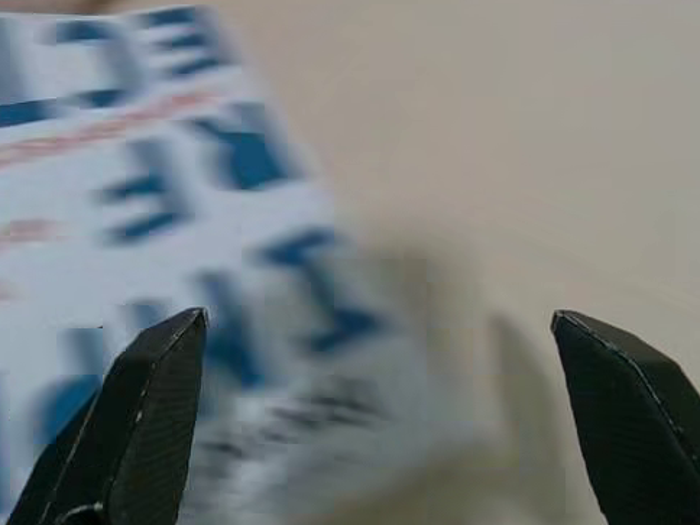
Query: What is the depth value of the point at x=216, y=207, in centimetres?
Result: Looking through the camera, the point at x=216, y=207 is about 15.1 cm away.
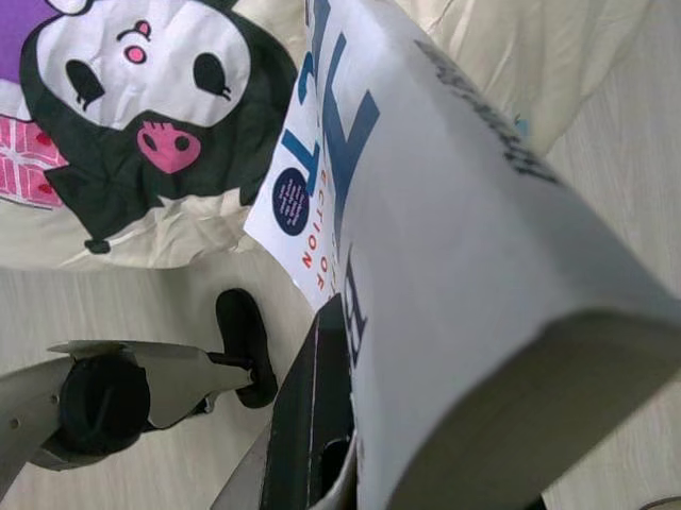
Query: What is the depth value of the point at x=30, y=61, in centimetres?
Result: Looking through the camera, the point at x=30, y=61 is about 22.3 cm away.
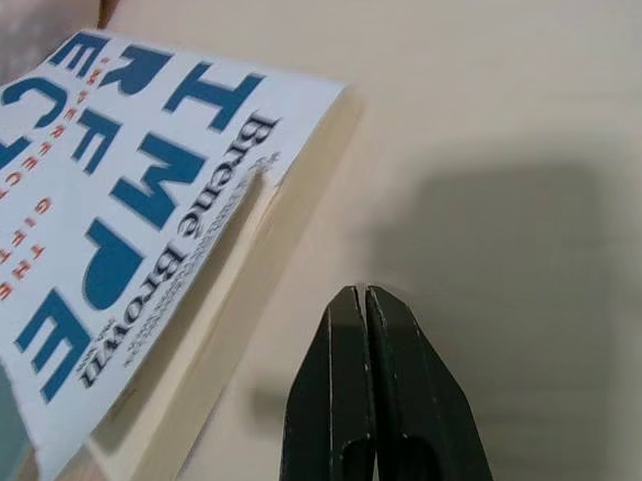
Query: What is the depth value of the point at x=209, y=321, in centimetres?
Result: Looking through the camera, the point at x=209, y=321 is about 11.0 cm away.
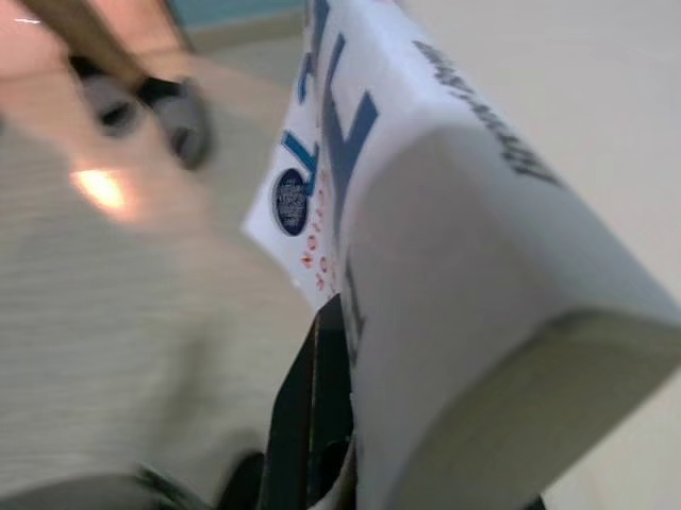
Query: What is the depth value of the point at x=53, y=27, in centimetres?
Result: Looking through the camera, the point at x=53, y=27 is about 86.7 cm away.
